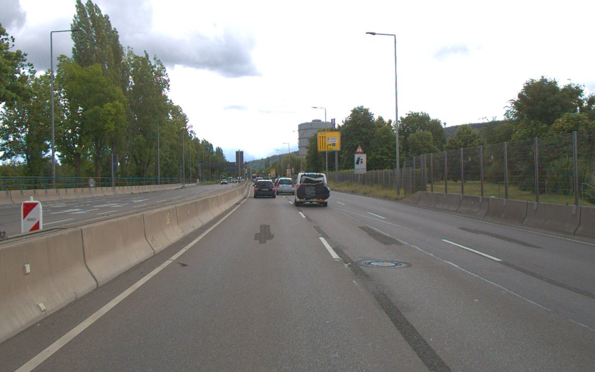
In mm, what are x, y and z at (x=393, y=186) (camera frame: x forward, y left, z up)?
(47488, -7995, -65)

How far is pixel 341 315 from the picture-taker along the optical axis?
6554mm

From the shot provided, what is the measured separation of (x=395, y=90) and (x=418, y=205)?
9.58 meters

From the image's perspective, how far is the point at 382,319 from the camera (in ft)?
21.0

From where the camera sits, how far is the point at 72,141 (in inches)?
2203

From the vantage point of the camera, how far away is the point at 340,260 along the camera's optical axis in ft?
36.5

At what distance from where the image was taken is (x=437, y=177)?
3083 centimetres

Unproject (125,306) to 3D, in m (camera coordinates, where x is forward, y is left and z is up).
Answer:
(6.83, 2.08, -1.38)

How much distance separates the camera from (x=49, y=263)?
6.59m

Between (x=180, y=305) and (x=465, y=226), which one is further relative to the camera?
(x=465, y=226)

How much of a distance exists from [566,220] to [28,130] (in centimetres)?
4288

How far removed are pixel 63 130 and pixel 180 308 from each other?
48.0m

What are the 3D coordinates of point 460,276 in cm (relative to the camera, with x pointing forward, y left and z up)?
(936, -267, -142)

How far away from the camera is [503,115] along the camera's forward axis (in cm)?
6964

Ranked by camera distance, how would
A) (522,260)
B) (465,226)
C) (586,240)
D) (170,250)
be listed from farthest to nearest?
(465,226) > (586,240) > (170,250) > (522,260)

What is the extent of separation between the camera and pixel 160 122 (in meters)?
78.2

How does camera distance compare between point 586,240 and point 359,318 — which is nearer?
point 359,318

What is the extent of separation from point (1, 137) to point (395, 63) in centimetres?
3090

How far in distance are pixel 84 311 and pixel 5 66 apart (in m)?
29.3

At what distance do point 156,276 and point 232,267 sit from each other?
1.50 m

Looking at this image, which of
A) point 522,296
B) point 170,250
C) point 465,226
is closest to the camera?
point 522,296

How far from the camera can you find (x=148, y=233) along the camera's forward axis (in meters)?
11.5

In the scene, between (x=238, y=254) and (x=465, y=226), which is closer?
(x=238, y=254)
